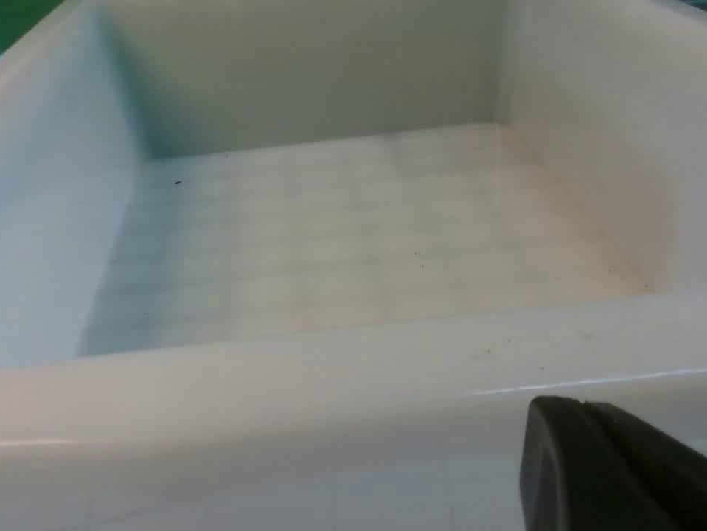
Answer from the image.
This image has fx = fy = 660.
Input: Where along the depth axis is the spot at (669, 252), counting from the camera?
Output: 370 millimeters
Input: Which is at less depth: the spot at (157, 444) or the spot at (394, 197)?
Output: the spot at (157, 444)
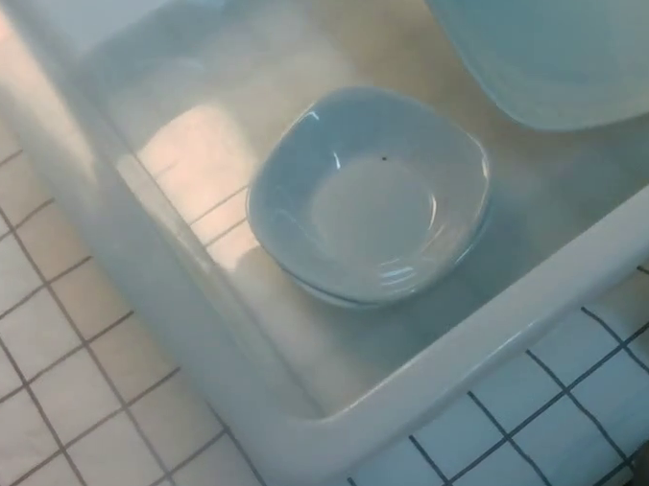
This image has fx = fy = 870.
Input: Where along the depth axis is the spot at (5, 229), counting from the camera?
Output: 557 millimeters
Input: Which is at less depth: the spot at (91, 74) or the spot at (397, 266)?
Output: the spot at (397, 266)
